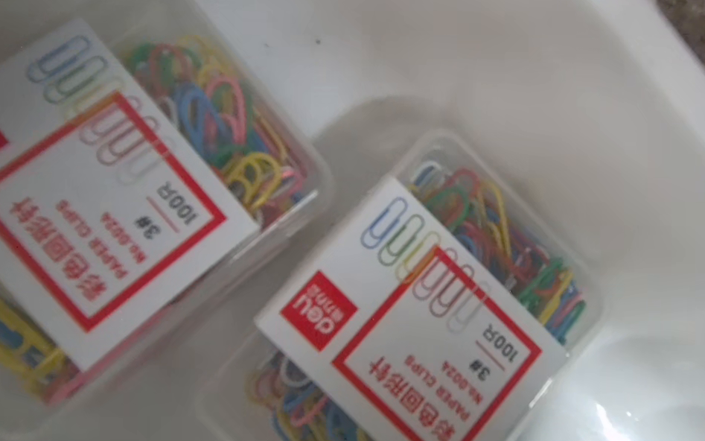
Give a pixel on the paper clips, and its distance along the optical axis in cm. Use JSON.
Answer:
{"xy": [420, 354], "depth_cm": 9.4}

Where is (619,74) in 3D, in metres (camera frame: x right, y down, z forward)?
(0.038, -0.020, 0.066)

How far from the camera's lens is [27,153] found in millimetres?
100

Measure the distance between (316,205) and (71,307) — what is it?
0.146 ft

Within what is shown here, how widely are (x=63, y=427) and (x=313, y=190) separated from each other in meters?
0.07

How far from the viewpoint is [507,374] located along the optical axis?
93 mm

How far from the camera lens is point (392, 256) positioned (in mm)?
97

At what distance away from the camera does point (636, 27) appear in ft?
0.20

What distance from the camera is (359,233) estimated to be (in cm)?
9.7

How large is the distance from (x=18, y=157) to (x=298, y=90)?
54 mm

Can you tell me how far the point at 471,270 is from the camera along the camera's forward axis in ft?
0.31

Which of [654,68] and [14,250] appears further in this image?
[14,250]

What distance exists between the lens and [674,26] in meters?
0.14

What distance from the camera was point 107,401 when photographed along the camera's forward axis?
117mm

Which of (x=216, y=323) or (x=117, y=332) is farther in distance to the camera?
(x=216, y=323)

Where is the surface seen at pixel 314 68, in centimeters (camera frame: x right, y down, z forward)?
(-0.7, -3.4, 12.8)

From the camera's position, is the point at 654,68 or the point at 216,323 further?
the point at 216,323

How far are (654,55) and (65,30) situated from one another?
0.324 ft
